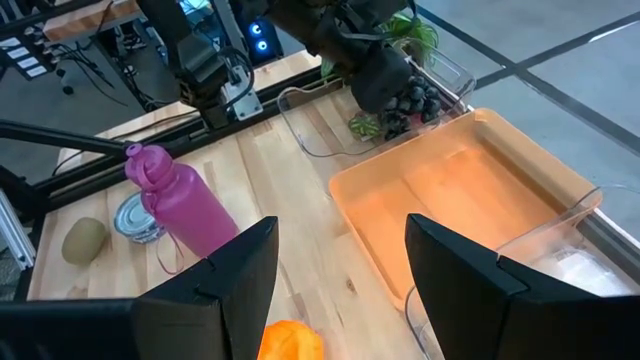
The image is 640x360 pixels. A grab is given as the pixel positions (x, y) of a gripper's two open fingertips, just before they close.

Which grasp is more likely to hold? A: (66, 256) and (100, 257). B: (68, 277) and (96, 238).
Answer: A

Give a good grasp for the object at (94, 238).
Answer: [[69, 267], [109, 223]]

